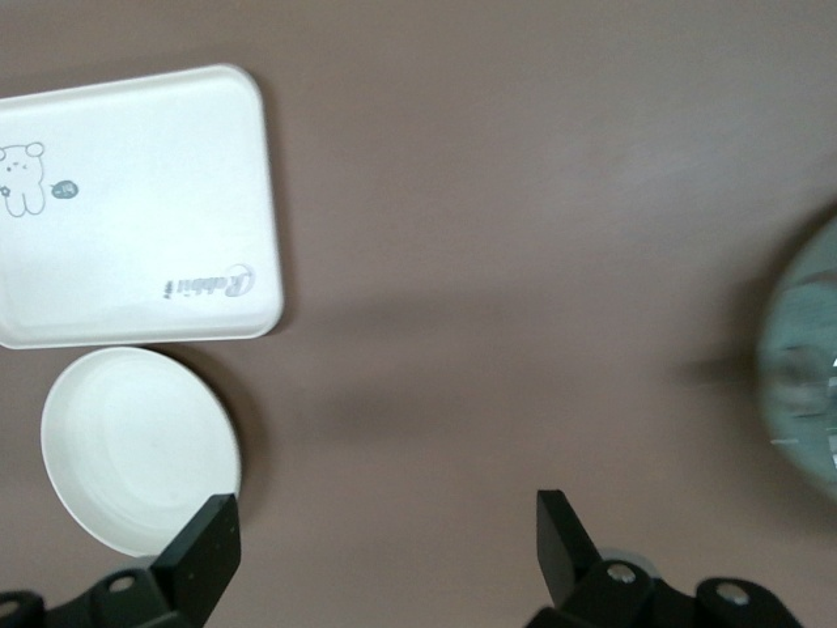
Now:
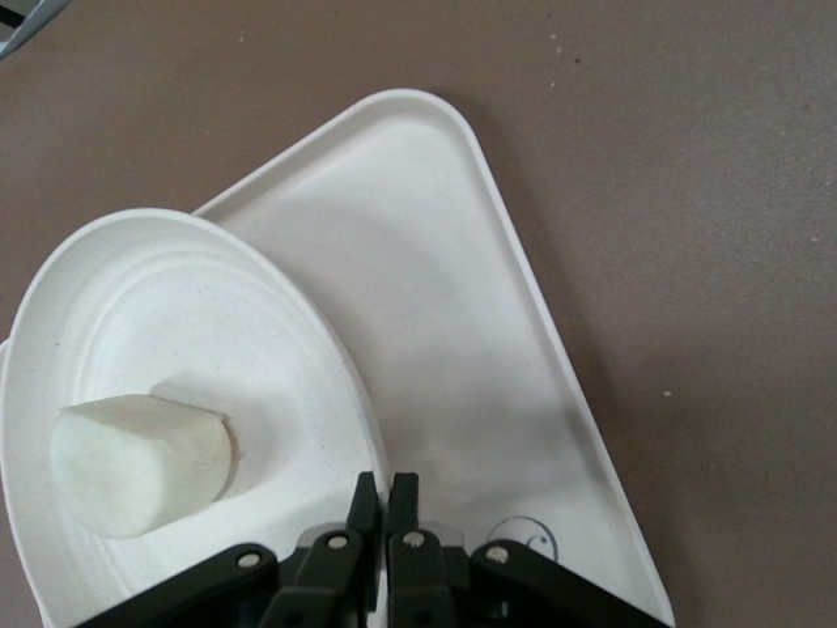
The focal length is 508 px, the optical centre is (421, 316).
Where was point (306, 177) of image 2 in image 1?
[180, 77]
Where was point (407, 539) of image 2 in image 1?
on the gripper
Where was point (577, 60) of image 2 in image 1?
[305, 77]
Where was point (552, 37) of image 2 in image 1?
[298, 63]
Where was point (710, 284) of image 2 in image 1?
[324, 182]
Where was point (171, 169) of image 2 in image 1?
[105, 38]
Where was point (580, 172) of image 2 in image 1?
[293, 123]
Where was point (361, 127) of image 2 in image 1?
[211, 66]
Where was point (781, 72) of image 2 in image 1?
[364, 114]
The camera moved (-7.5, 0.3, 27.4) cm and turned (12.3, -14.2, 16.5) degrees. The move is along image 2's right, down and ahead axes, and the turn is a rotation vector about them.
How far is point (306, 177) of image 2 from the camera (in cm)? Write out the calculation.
Match in image 1: (180, 77)
Lens distortion: small
Without the rotation = (180, 77) rotated by (-12.3, 14.2, -16.5) degrees = (294, 262)
Parallax in y = 262 - 177 = 85 px
Pixels from centre = 262 - 316 = -54 px
Depth = (focal length * move down - pixels from centre * move ahead) / parallax = (508 * 0.3 - (-54) * 27.4) / 85 = (152.4 - (-1479.6)) / 85 = 1632 / 85 = 19.2 cm
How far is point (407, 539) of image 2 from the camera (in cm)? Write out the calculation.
Match in image 1: it moves with the camera, so can't triangulate
Depth by eye ~ 11.7 cm
